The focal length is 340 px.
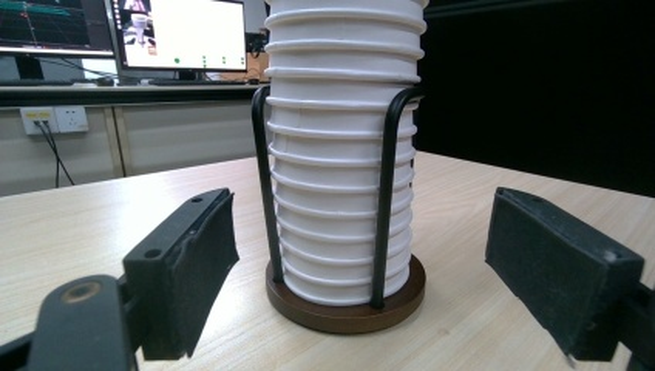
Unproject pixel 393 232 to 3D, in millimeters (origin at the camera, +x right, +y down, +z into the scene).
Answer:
(36, 26, 188)

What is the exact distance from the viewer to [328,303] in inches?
7.50

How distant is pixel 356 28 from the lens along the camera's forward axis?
151mm

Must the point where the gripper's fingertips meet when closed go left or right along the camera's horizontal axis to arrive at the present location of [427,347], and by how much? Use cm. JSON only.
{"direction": "right", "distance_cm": 4.3}

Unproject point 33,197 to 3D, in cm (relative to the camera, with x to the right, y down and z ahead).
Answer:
(-34.8, 1.3, 39.3)

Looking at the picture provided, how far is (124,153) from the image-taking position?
1281 mm

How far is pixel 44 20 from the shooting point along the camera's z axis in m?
1.29

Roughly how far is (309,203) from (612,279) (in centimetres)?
13.2

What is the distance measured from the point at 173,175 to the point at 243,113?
110.0cm

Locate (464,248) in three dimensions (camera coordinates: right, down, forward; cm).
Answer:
(11.5, 5.2, 28.2)

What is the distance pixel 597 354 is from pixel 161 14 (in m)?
1.81

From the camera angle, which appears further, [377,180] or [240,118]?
[240,118]

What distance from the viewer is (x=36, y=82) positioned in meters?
1.21

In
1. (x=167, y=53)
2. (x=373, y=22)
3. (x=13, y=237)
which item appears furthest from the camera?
(x=167, y=53)

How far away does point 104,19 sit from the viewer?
1391 mm

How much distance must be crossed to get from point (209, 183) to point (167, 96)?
970mm

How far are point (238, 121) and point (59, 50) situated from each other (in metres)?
0.74

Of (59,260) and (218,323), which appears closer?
(218,323)

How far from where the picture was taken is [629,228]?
12.51 inches

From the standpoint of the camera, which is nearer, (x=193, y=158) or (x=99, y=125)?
(x=99, y=125)

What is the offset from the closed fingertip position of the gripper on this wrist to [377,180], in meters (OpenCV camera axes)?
(0.016, -0.010, 0.058)

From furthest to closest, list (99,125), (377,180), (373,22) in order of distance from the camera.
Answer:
(99,125), (377,180), (373,22)

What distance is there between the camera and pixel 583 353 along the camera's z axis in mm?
69

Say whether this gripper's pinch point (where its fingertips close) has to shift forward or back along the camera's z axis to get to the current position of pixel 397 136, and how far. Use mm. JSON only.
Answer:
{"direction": "forward", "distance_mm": 60}

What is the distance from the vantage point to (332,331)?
185mm

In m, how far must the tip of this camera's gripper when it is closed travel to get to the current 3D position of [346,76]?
0.07

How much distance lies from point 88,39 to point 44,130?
515 mm
